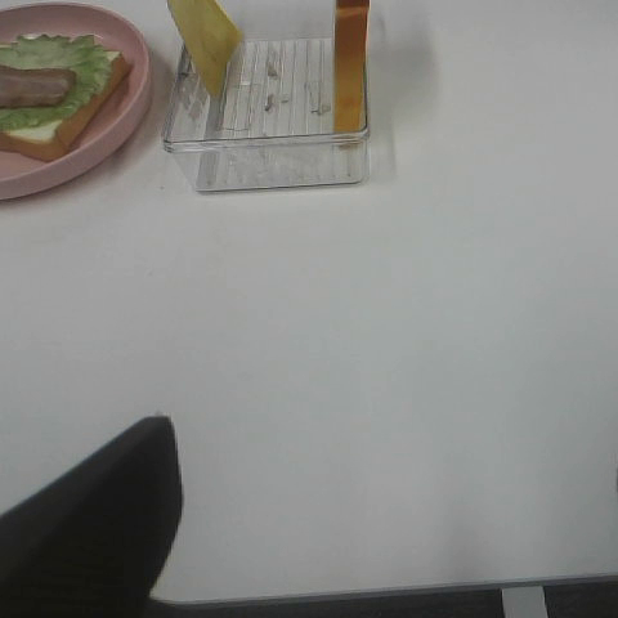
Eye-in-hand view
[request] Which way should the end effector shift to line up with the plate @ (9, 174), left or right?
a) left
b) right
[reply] a
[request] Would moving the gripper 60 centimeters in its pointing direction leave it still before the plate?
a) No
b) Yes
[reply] a
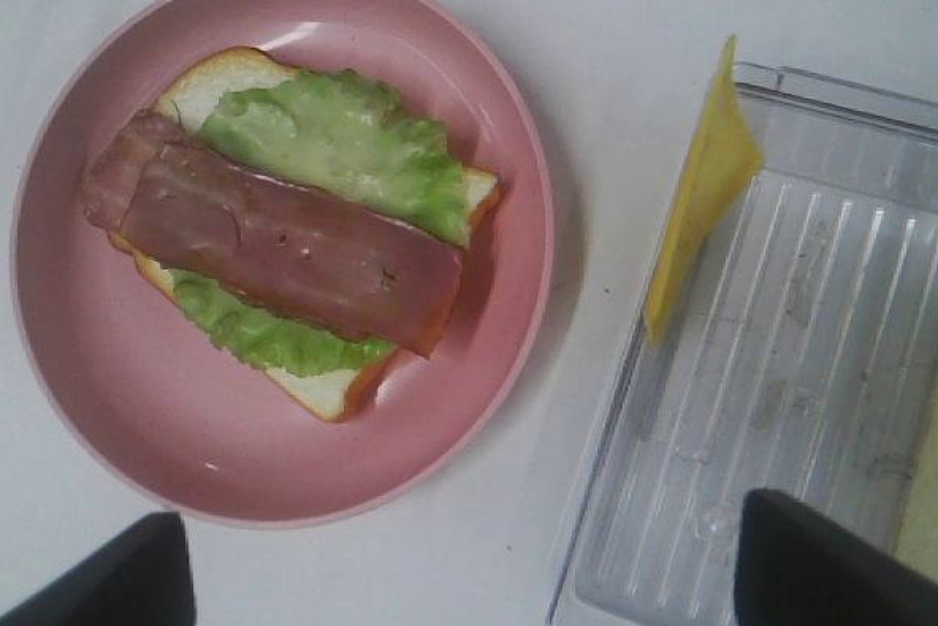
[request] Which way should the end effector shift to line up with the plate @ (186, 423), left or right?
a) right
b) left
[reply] b
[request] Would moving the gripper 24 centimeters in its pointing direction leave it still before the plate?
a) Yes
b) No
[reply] b
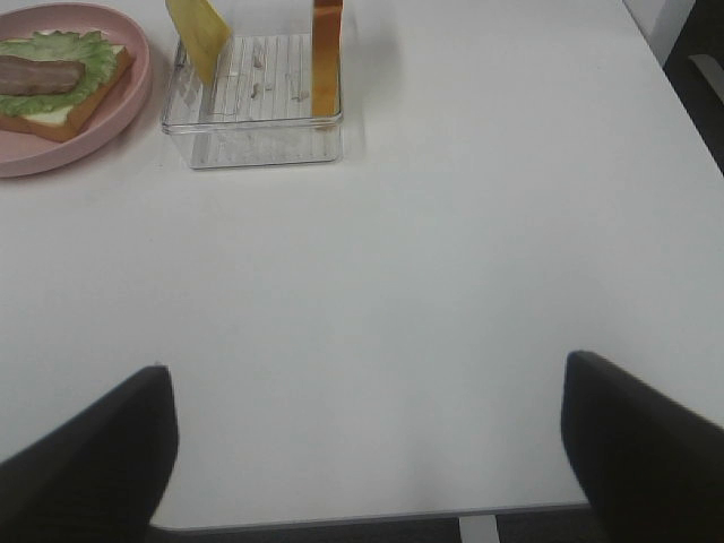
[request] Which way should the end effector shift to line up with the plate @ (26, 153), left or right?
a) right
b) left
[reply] b
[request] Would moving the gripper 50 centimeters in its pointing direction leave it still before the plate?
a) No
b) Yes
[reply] a
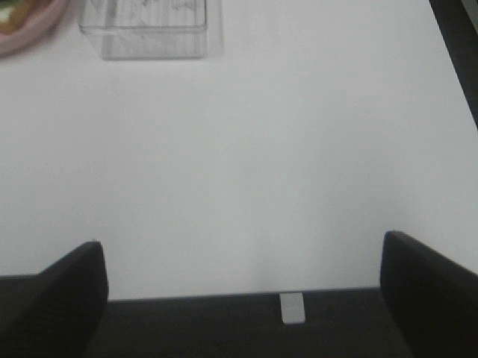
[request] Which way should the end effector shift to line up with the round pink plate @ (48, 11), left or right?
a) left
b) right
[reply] a
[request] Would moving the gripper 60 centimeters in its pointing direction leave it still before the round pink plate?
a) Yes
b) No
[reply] b
